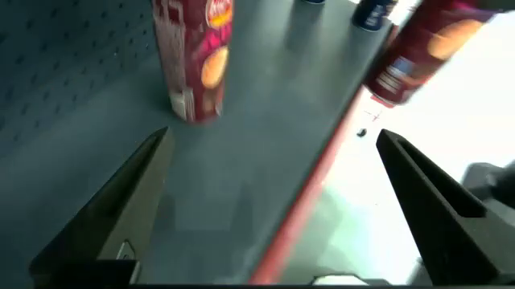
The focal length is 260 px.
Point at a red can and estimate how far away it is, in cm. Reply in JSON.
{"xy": [194, 22], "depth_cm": 21.0}
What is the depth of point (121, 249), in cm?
7.7
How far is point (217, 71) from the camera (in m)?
0.270
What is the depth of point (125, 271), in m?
0.063
